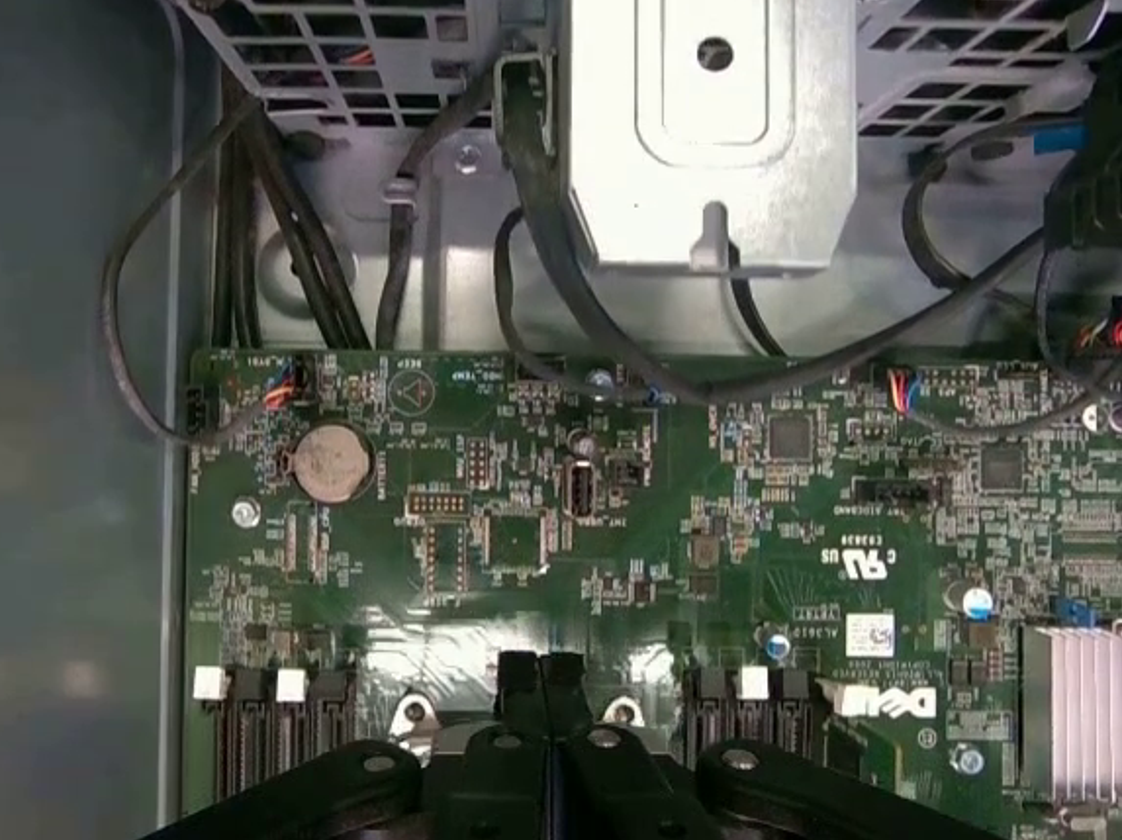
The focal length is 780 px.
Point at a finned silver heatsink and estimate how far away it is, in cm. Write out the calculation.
Position in the image: (1074, 664)
Opposite edges: (1075, 629), (1075, 799)
Apparent span = 799 - 629 = 170 px
Physical span ≈ 4.5 cm
Depth = focal length · physical span / apparent span = 780 · 4.5 / 170 = 20.6 cm
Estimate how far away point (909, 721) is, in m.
0.207
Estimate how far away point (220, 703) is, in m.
0.194
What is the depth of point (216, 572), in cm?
20.8
